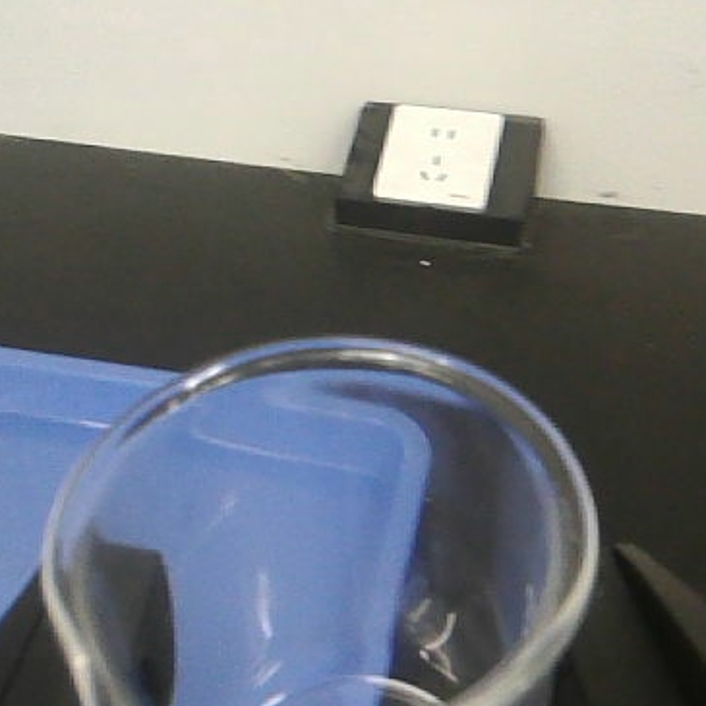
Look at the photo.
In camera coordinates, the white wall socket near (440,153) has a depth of 0.746 metres.
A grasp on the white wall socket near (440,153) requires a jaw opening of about 0.089 metres.
